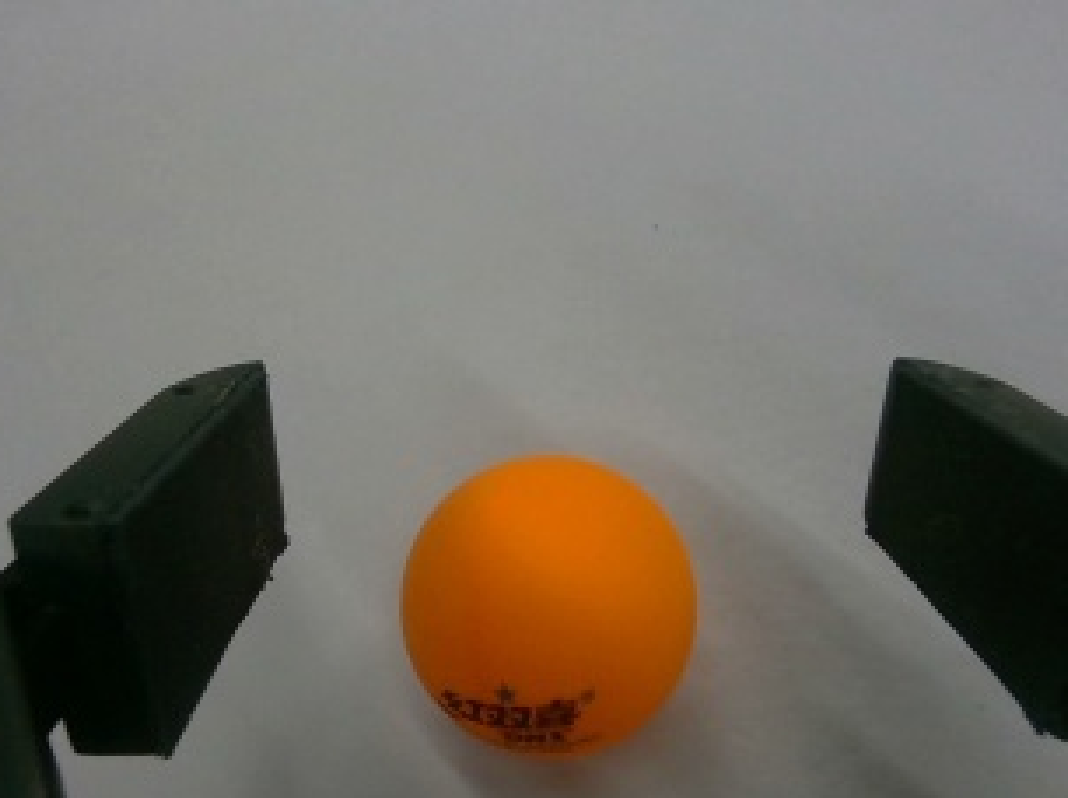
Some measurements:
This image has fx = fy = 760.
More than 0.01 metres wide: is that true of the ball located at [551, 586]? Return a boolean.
True
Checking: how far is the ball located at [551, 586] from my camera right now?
Approximately 0.09 metres.
